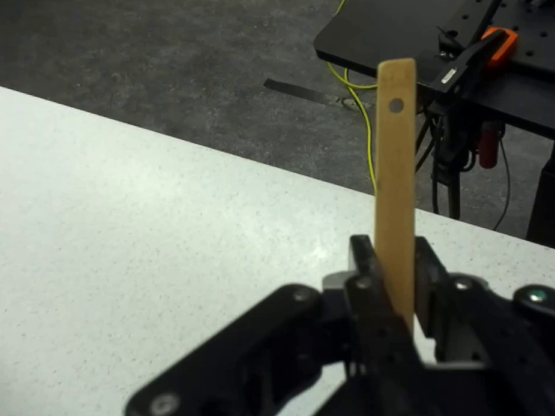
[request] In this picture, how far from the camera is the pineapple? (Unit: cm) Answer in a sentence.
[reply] This image doesn't seem to have a pineapple in it.
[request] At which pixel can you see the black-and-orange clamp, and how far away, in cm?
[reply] (470,63), 36.3 centimetres
